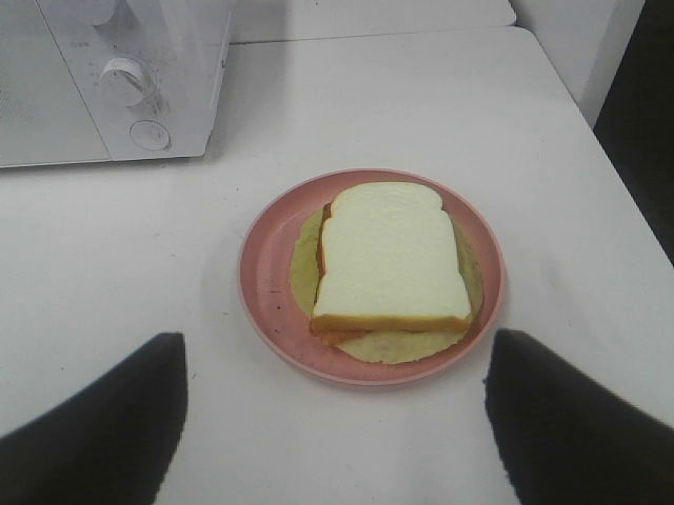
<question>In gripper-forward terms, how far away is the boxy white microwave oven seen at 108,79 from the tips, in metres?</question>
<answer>0.358 metres.</answer>
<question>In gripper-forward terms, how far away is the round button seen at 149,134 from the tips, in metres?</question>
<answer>0.406 metres.</answer>
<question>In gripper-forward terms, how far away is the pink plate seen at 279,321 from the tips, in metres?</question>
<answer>0.259 metres.</answer>
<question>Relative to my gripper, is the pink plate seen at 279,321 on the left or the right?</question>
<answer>Left.</answer>
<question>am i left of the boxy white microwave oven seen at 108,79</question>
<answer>No.</answer>
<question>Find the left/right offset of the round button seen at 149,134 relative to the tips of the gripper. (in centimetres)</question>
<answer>Left by 17.0 centimetres.</answer>
